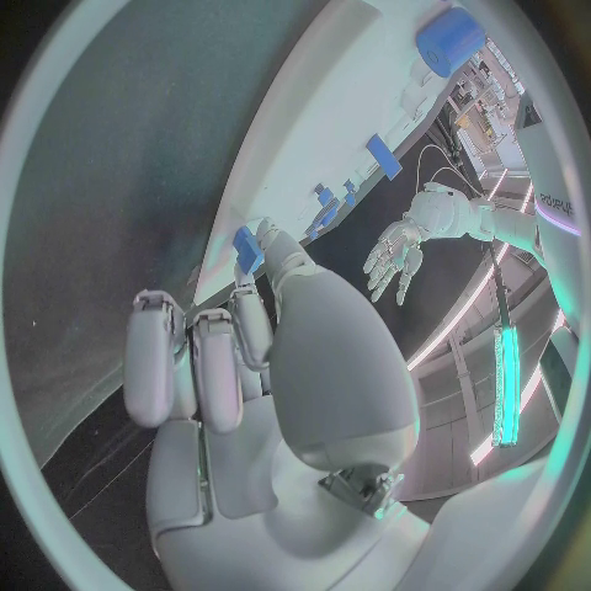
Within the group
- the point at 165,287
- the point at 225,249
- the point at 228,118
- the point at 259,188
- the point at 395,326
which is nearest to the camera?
the point at 228,118

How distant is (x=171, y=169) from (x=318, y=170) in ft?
0.31

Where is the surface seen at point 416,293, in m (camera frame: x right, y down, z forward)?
(0.929, -0.009, 1.009)

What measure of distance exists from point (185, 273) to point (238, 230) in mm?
49

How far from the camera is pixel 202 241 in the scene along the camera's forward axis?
102 mm

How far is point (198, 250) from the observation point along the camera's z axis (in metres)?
0.11

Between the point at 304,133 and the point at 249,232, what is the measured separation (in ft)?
0.23

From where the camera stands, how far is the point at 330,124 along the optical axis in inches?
2.64

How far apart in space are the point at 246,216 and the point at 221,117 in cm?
4.4

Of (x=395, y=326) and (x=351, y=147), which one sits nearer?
(x=351, y=147)

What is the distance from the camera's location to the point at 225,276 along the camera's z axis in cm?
18.5

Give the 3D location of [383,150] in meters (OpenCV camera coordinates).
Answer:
(0.085, -0.105, 0.115)

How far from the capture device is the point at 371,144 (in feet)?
0.39

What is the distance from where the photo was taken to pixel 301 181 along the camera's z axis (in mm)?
102

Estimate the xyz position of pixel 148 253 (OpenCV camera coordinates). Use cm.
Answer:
(-7.3, -1.7, 6.6)

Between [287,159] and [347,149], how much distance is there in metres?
0.07

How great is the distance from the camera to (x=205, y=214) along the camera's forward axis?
0.275ft

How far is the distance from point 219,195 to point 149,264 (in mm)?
50

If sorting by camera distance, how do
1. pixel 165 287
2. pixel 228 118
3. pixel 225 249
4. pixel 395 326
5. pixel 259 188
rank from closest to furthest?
pixel 228 118
pixel 259 188
pixel 165 287
pixel 225 249
pixel 395 326

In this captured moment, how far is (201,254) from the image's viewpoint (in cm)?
11.1

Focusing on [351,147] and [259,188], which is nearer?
[259,188]

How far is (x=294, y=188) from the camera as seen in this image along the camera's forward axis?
105 mm

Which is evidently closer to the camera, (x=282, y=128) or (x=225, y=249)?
(x=282, y=128)
